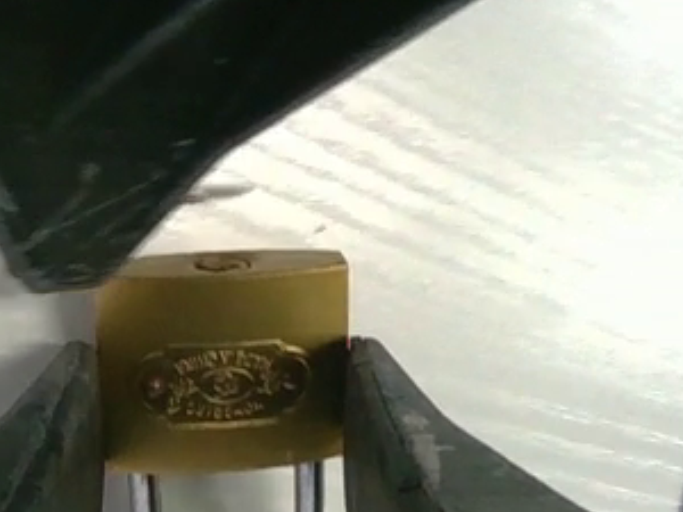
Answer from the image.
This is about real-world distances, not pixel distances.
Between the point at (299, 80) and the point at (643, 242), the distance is 12.2 cm.
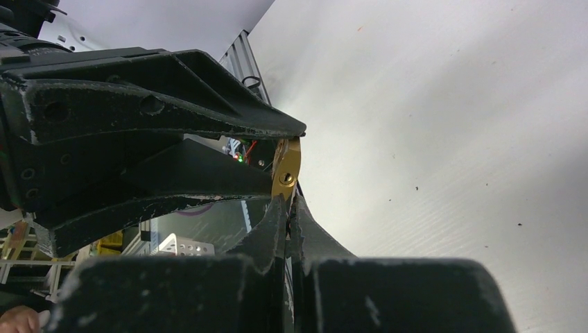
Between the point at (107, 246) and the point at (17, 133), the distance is 364.1 cm.
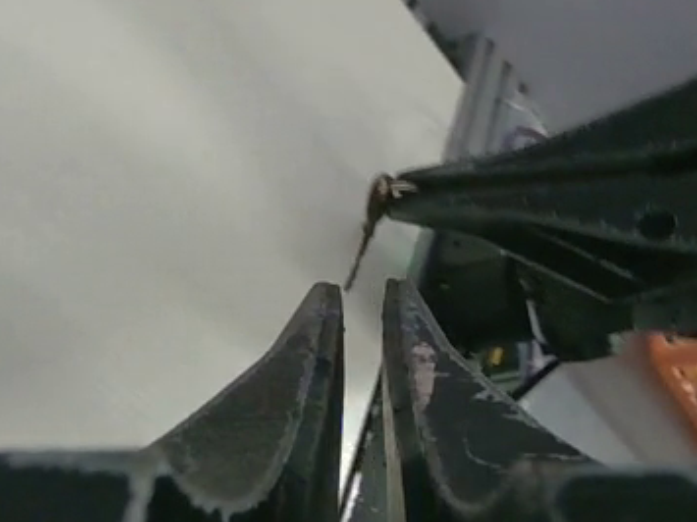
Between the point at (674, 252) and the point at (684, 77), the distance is 61.8 cm.
